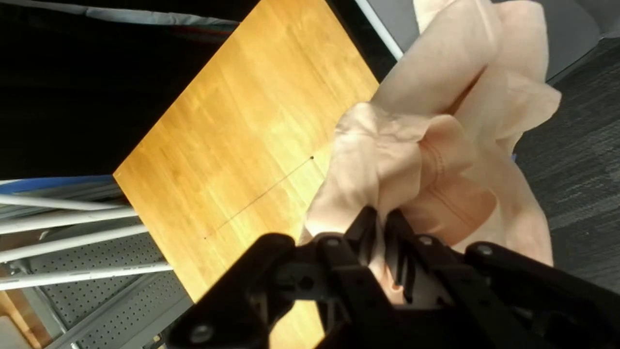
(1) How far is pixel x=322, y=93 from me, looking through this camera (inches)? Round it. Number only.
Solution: 20
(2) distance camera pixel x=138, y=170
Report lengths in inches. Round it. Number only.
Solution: 30
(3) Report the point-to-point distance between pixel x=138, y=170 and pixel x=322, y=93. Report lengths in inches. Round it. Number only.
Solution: 19
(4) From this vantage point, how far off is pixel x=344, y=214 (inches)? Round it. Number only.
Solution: 6
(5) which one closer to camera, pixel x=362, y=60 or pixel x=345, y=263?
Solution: pixel x=345, y=263
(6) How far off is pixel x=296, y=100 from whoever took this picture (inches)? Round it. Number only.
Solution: 21
